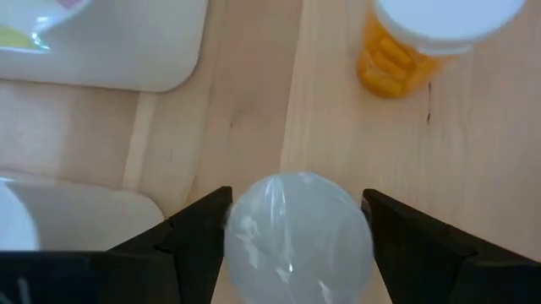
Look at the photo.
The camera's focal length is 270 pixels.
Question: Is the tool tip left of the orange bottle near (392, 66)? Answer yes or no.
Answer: Yes

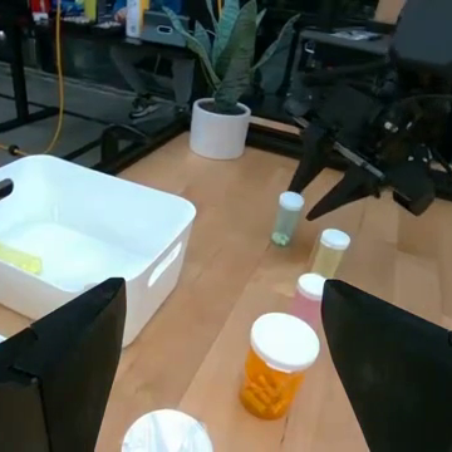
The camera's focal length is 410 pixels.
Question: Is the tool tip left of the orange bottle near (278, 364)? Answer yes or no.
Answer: Yes

